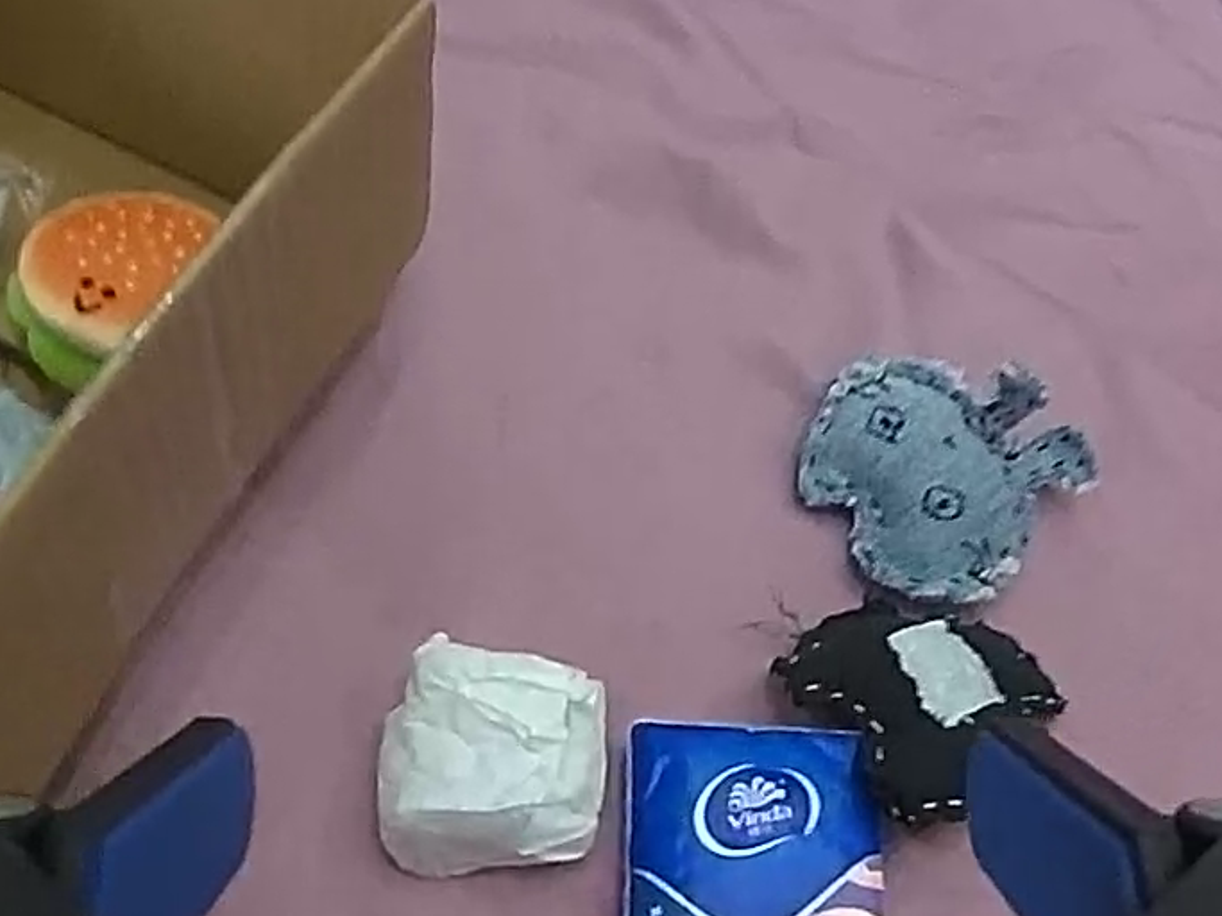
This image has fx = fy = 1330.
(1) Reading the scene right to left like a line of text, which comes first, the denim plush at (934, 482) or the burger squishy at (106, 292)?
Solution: the denim plush
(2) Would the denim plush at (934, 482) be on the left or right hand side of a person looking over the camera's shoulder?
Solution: right
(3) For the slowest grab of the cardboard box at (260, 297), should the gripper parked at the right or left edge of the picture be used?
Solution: right
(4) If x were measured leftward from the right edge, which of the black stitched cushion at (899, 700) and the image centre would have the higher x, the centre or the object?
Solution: the centre
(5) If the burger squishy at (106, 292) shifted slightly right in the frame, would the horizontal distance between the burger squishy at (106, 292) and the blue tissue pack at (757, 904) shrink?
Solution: yes
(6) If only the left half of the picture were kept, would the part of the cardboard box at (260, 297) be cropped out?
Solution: no
